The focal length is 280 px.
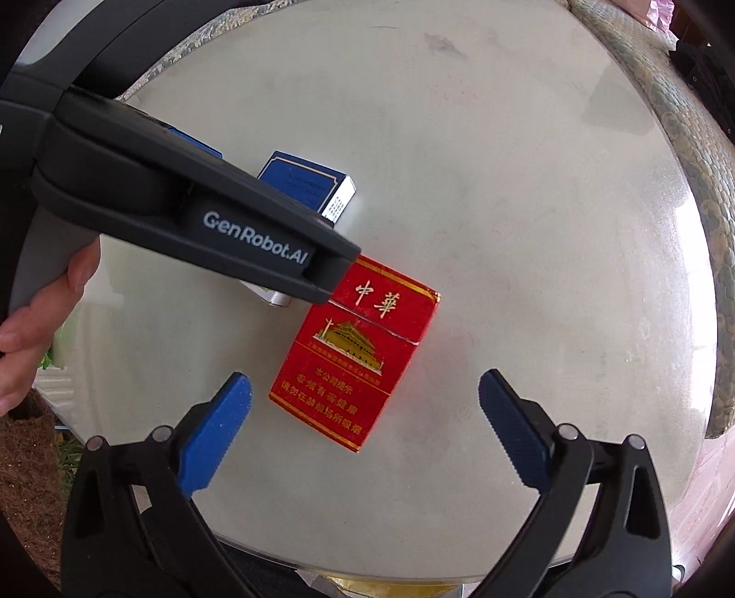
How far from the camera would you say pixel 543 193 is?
0.15 meters

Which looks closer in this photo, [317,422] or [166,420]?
[317,422]

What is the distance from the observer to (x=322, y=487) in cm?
14.9

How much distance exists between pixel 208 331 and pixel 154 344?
0.07m

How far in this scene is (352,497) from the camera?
14.4cm

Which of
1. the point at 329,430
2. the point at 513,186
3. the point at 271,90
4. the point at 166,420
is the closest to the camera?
the point at 329,430

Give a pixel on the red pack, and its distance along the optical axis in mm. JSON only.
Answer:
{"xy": [354, 354], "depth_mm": 133}

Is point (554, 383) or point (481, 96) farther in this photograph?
point (481, 96)

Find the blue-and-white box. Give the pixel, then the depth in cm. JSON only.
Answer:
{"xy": [313, 184], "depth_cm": 15.4}

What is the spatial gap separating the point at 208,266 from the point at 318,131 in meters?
0.18

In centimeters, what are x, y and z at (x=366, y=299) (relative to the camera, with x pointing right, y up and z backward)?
(-0.1, -0.2, -13.5)

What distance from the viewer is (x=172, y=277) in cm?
19.5

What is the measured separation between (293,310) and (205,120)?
240 millimetres

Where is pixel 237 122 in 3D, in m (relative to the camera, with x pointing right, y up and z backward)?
(-0.122, 0.162, -0.207)

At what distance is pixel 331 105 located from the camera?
0.19 m

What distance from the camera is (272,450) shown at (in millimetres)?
158

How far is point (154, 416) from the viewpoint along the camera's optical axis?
7.23 inches

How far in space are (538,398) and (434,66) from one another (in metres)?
0.26

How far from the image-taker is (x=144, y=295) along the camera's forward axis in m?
0.20
